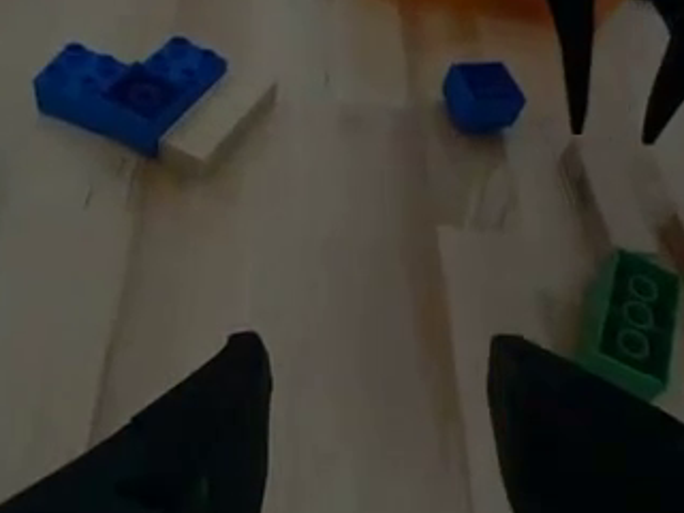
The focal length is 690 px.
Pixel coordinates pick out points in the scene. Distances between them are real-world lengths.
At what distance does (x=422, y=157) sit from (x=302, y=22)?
11.9 cm

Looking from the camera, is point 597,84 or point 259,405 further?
point 597,84

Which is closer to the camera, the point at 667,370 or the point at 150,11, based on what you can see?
the point at 667,370

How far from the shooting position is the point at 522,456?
9.3 cm

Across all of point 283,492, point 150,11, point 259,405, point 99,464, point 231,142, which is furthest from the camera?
point 150,11

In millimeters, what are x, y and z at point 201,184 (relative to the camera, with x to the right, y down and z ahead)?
(-65, -33, 319)

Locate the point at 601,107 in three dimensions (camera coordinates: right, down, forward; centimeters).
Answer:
(15.6, -8.9, 41.8)

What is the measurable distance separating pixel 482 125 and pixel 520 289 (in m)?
0.099

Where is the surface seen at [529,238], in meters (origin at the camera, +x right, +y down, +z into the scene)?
(0.091, -0.009, 0.341)

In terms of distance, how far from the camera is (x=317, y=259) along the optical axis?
30.7 centimetres

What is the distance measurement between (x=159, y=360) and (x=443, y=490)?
4.59 inches

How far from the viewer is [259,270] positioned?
0.296 m

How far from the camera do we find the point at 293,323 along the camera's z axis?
0.933 feet

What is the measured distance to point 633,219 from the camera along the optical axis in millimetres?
349

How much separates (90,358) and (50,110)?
132 millimetres

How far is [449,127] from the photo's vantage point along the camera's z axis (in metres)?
0.378

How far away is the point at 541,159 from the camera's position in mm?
379

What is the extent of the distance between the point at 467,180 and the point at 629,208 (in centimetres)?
8.3

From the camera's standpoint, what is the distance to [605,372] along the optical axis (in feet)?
0.930

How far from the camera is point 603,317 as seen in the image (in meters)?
0.293

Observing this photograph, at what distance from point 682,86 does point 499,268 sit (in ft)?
0.353

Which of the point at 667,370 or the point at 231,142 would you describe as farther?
the point at 231,142

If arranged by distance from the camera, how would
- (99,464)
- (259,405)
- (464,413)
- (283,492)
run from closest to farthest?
(99,464) < (259,405) < (283,492) < (464,413)
